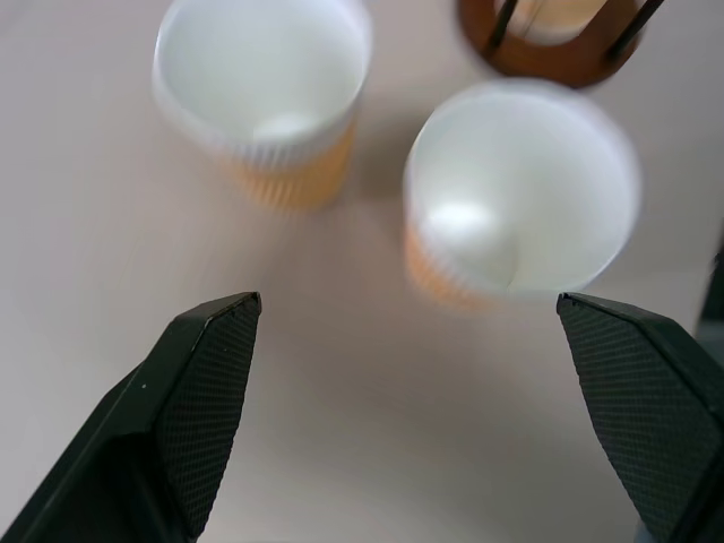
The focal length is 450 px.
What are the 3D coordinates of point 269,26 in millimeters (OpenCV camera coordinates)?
(-36, -96, 172)

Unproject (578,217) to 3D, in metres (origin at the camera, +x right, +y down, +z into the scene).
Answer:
(0.083, -0.021, 0.170)

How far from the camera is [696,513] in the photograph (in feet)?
0.21

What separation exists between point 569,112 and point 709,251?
0.440ft

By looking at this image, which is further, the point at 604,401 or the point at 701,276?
the point at 701,276

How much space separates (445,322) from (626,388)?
137mm

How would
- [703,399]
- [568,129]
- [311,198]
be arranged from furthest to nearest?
[311,198] > [568,129] > [703,399]

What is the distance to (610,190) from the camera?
0.505 feet

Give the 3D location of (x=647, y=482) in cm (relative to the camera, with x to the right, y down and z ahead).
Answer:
(4.7, 3.5, 7.3)

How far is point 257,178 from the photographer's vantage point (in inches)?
7.37

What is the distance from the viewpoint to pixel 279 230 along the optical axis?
22.4 centimetres

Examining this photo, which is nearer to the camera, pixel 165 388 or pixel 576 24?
pixel 165 388

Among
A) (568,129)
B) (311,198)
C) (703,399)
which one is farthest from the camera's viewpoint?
(311,198)

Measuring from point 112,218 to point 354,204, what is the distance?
126 millimetres

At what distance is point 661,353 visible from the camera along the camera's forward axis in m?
0.07

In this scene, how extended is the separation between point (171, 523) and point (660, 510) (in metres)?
0.08

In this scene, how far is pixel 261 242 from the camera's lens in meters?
0.22

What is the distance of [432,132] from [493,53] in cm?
11.9

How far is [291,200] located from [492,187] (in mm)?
92

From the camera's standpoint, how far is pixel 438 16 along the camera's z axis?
257mm

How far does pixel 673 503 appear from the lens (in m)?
0.07

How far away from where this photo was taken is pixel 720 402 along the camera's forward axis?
0.06 m

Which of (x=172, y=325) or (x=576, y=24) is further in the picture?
(x=576, y=24)
